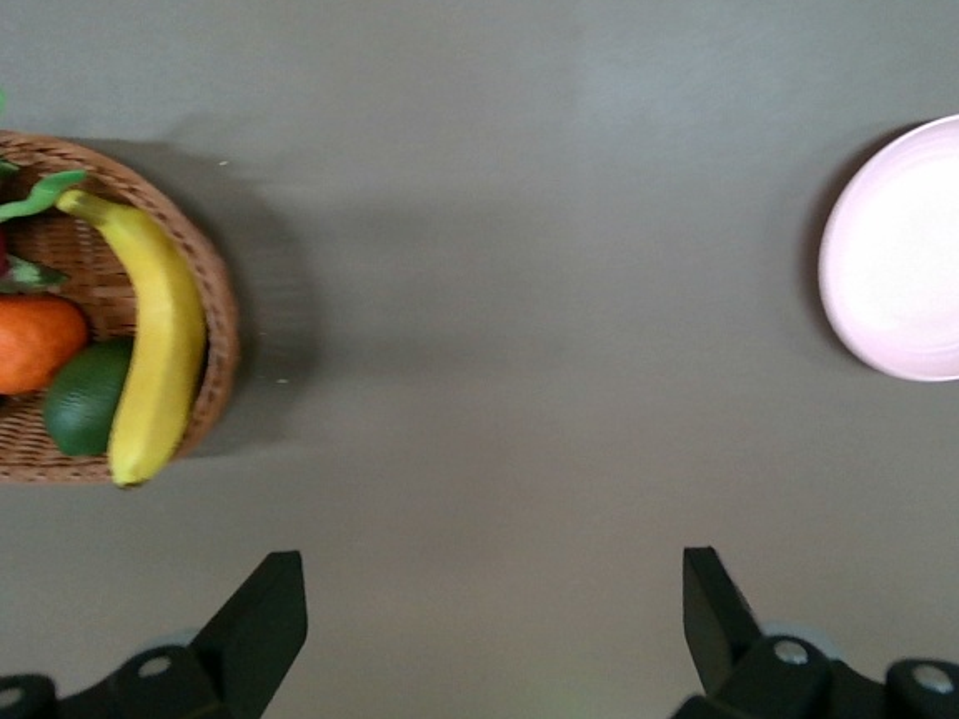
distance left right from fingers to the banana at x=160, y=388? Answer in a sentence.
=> With respect to the gripper tips, the lateral displacement of the banana at x=160, y=388 is 24.1cm left.
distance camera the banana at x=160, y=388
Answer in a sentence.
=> The banana at x=160, y=388 appears at a camera distance of 43.2cm.
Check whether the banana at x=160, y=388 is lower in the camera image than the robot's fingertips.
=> No.
